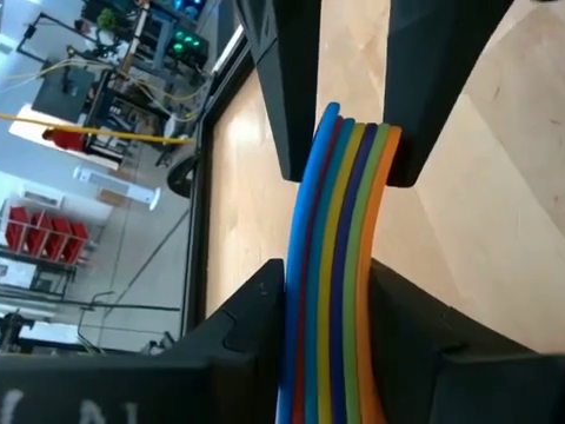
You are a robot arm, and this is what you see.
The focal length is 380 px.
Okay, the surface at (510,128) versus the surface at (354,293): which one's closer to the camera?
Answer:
The surface at (354,293).
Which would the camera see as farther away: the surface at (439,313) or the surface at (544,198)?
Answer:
The surface at (544,198).
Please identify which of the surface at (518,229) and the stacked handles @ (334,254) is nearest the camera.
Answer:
The stacked handles @ (334,254).
